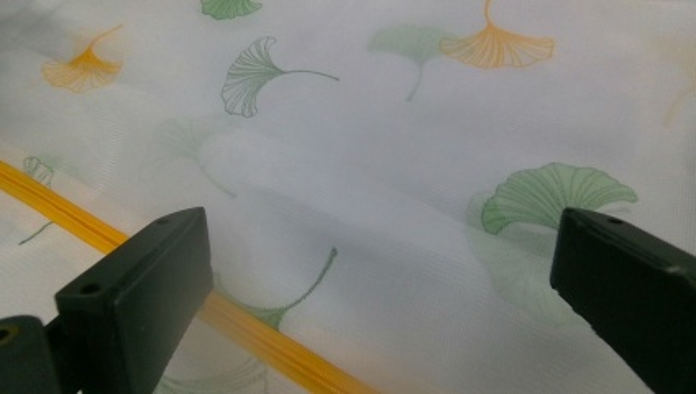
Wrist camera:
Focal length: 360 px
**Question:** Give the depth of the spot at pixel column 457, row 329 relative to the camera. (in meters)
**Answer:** 0.121 meters, roughly.

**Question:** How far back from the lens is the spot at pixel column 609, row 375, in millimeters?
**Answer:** Looks like 110 millimeters.

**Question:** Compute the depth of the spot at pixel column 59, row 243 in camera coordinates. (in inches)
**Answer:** 6.2 inches or so.

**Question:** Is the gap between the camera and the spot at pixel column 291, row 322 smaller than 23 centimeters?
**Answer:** yes

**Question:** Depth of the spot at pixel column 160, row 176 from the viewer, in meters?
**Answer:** It's roughly 0.168 meters from the lens.

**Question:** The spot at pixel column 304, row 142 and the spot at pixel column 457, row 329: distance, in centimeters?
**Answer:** 10.3 centimeters or so.

